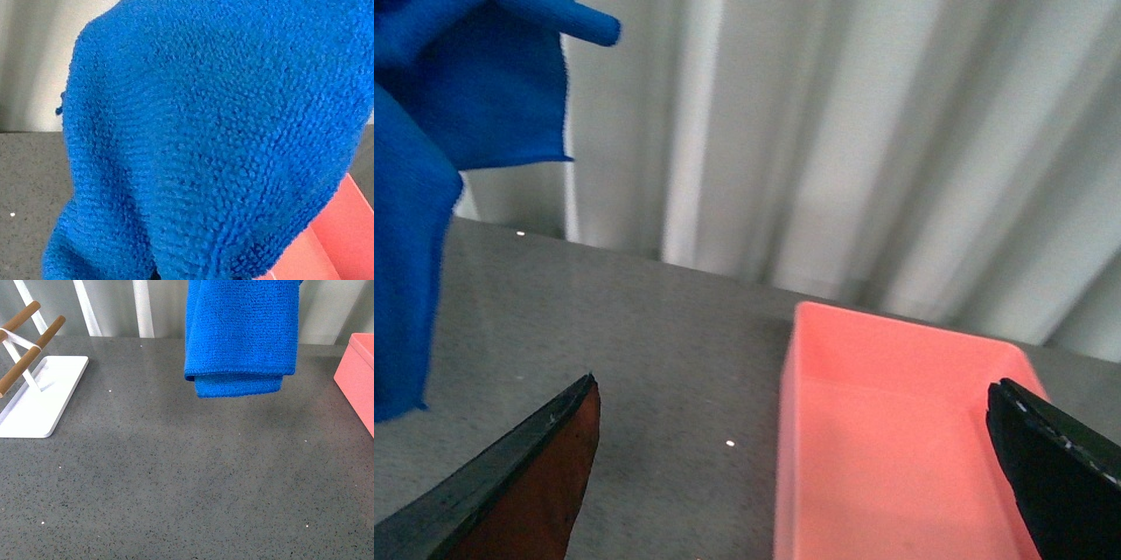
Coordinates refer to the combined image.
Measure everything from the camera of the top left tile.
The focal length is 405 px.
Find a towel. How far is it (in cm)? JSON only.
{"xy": [236, 141], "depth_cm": 8.6}
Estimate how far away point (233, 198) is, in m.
0.08
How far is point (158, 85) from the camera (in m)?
0.11
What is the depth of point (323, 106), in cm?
9.4
